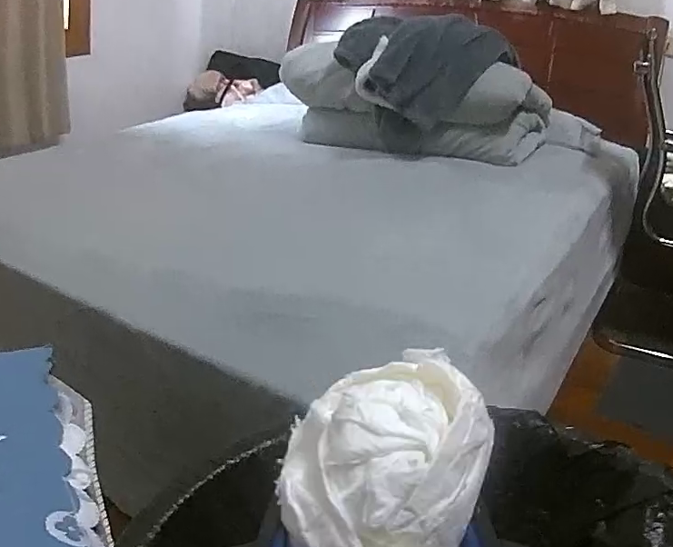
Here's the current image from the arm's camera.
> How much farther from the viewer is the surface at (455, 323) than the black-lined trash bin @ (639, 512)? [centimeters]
about 32.8 cm
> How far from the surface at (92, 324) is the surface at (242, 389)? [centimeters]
about 28.2 cm
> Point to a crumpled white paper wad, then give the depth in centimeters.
(385, 503), 9.5 cm
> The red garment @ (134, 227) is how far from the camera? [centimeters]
not in the image
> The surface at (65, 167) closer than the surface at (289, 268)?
no
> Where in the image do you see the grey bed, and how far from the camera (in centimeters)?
(267, 249), 79.2 cm
